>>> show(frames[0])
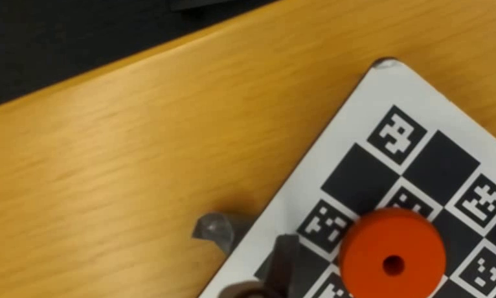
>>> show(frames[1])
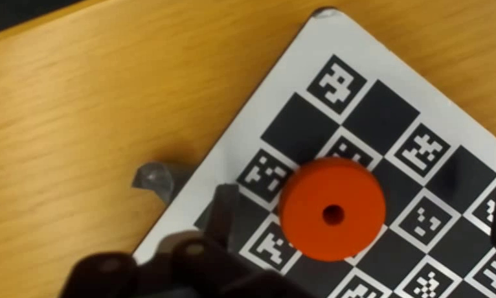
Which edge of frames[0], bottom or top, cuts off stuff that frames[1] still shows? Bottom.
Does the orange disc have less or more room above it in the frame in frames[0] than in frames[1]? More.
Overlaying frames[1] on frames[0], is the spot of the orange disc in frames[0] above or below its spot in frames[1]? Below.
